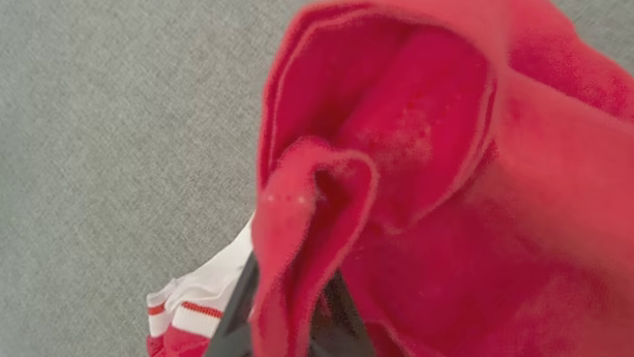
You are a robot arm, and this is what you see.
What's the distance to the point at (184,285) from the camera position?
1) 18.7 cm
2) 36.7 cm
1) 18.7 cm
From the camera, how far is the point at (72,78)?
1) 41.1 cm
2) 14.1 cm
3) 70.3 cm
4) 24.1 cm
4) 24.1 cm
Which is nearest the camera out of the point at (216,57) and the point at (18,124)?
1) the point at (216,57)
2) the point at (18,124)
1) the point at (216,57)
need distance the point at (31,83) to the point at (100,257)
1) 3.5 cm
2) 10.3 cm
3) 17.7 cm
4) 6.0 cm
2) 10.3 cm
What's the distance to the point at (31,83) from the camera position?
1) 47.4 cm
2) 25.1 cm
2) 25.1 cm
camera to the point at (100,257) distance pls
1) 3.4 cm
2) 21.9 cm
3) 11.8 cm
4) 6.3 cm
2) 21.9 cm
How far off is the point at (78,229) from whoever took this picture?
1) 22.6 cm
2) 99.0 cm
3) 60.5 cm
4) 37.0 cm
1) 22.6 cm
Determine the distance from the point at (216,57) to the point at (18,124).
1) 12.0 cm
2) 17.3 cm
1) 12.0 cm
